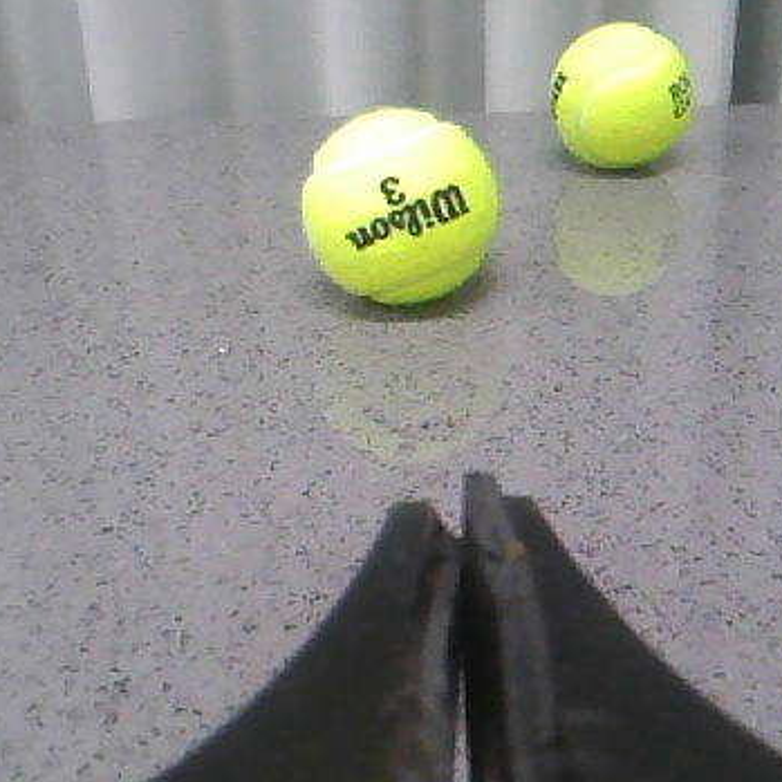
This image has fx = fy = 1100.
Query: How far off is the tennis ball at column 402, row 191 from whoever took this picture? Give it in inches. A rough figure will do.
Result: 14 inches
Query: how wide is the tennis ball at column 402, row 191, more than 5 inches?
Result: no
